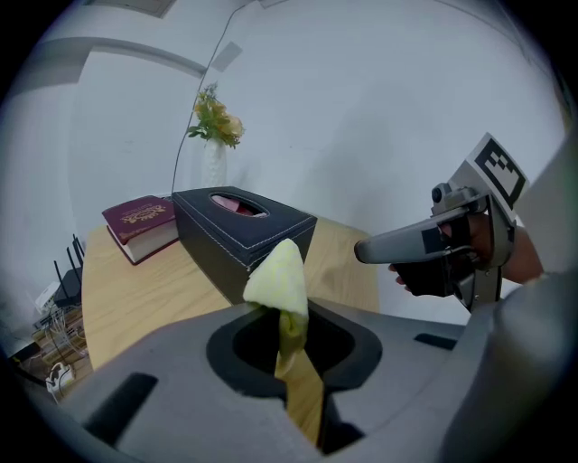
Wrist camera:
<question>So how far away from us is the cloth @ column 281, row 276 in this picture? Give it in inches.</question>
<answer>3.4</answer>
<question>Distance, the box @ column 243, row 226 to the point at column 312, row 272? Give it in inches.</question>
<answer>5.9</answer>
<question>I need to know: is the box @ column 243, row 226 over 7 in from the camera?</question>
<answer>No.</answer>
